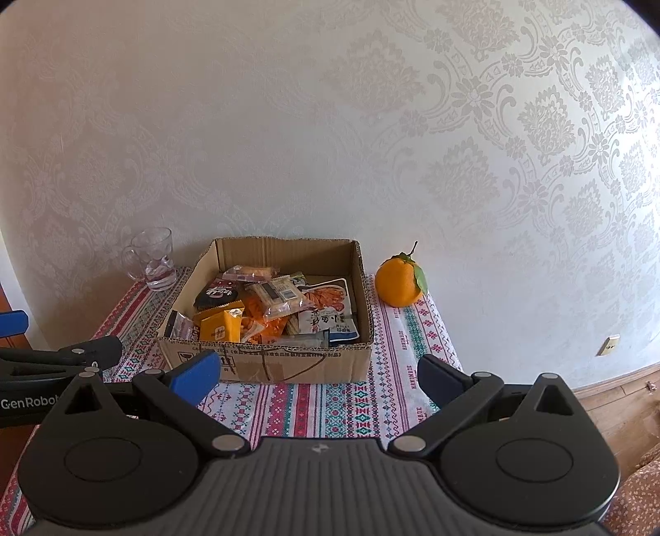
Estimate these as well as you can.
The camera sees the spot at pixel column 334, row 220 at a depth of 51.6 centimetres.
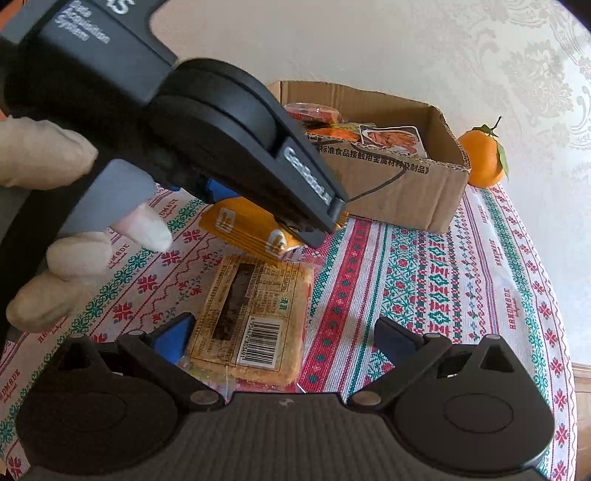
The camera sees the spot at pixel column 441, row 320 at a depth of 15.5 centimetres.
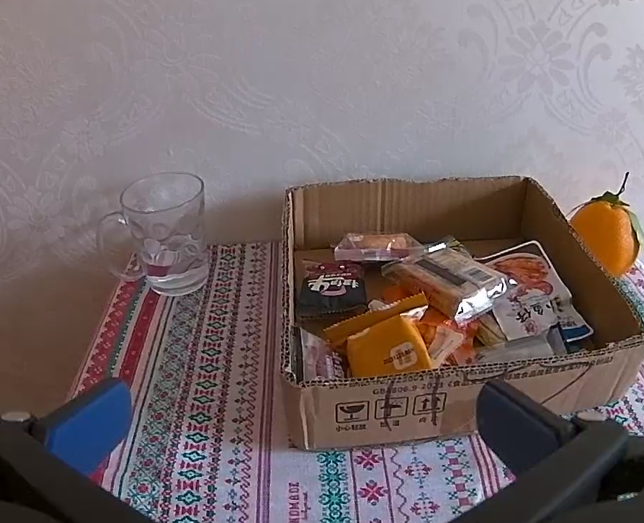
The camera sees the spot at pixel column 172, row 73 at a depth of 45.7 centimetres.
